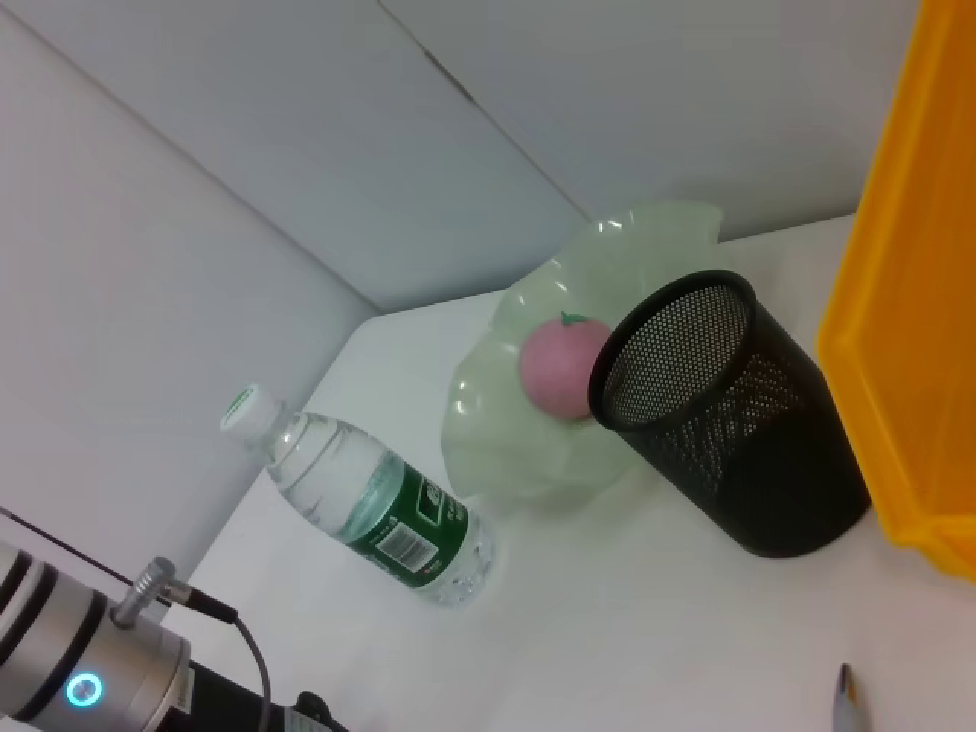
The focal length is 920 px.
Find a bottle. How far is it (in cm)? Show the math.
Pixel: (371, 505)
Edge pixels: (230, 405), (485, 575)
Apparent span = sqrt((485 - 230)^2 + (575 - 405)^2) = 306 px
Physical span ≈ 18.1 cm
Distance from the camera = focal length * physical span / apparent span = 920 * 18.1 / 306 = 54.4 cm
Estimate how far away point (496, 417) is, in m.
0.605
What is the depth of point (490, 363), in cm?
62.4
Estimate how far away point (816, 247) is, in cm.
52.7
